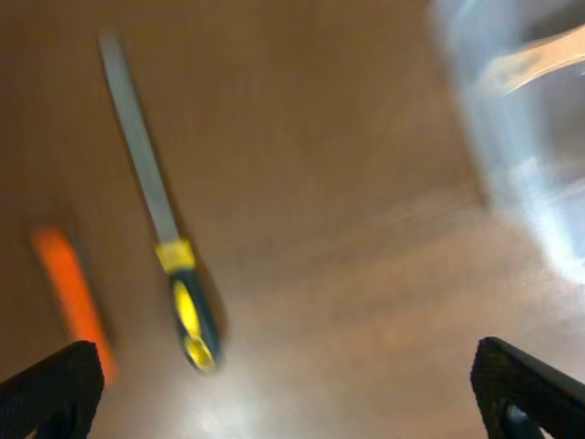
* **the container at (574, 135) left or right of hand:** Right.
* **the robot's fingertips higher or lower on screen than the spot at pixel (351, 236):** Lower.
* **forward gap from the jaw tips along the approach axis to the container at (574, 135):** 21.1 centimetres.
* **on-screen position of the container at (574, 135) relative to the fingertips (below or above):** Above.
